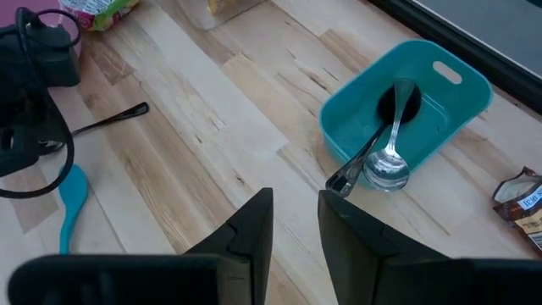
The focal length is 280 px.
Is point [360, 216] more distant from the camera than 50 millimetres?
Yes
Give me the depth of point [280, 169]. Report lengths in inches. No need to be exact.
12 inches
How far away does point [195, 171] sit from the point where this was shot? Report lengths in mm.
325 millimetres
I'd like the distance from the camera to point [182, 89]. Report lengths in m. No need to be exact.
0.37 metres
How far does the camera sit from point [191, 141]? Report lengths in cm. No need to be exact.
34 centimetres
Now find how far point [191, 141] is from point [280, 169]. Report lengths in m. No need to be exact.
0.12 metres
